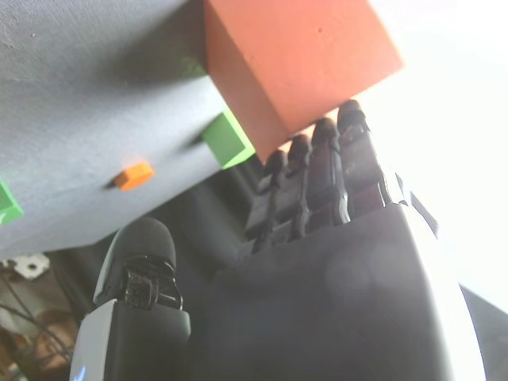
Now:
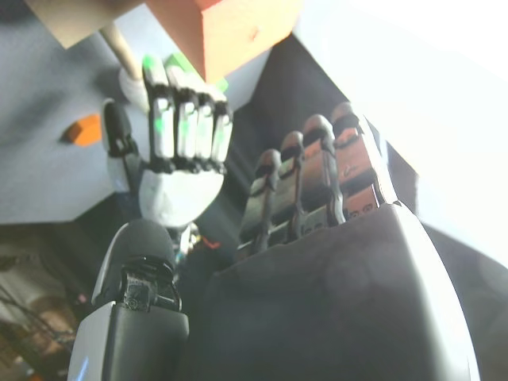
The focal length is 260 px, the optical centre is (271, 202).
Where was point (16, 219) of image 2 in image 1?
[46, 248]
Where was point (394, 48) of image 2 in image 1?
[427, 112]
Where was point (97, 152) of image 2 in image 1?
[133, 191]
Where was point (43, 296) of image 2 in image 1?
[49, 309]
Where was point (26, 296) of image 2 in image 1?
[34, 308]
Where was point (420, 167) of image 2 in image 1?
[442, 223]
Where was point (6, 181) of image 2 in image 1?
[49, 221]
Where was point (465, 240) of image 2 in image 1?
[483, 297]
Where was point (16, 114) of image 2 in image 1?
[75, 171]
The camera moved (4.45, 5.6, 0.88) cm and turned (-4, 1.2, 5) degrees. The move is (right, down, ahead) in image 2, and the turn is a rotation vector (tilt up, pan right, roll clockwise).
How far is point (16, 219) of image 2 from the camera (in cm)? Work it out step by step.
Same point in image 1: (46, 248)
Lens distortion: too large to triangulate
Estimated depth ≈ 45.0 cm
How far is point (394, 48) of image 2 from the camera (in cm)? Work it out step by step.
Same point in image 1: (427, 112)
Lens distortion: small
With the camera's turn undone = (427, 112) rotated by (4, -1.2, -5) degrees = (415, 79)
Disparity in y = 79 - 48 = 31 px
Pixels from centre = 79 - 202 = -123 px
Depth = (focal length × move down - pixels from centre × move ahead) / disparity = (260 × 5.6 - (-123) × 0.88) / 31 = (1456 - (-108.24)) / 31 = 1564.24 / 31 = 50.5 cm
